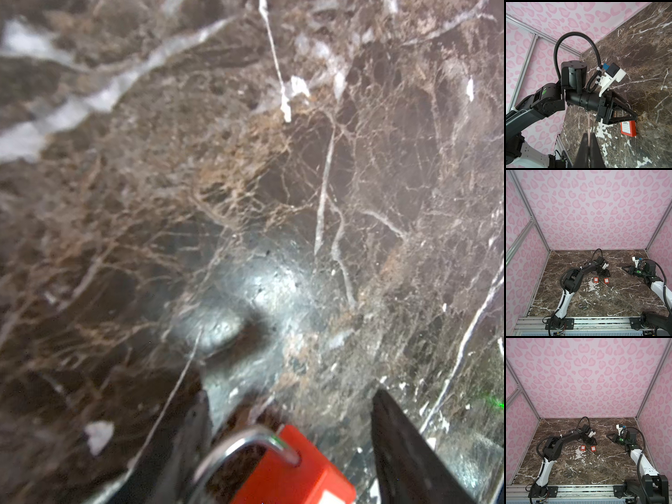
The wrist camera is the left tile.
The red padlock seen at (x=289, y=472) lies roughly 1.0 inches from the fingertips.
